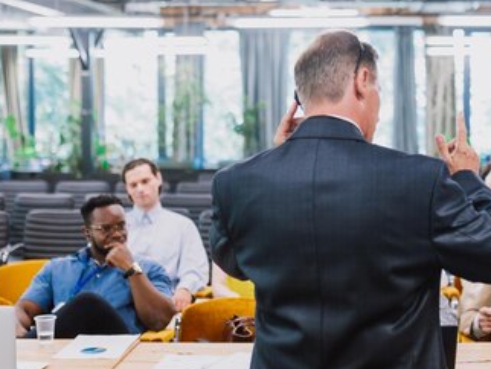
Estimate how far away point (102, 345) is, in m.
2.947
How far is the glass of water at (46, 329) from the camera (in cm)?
299.8
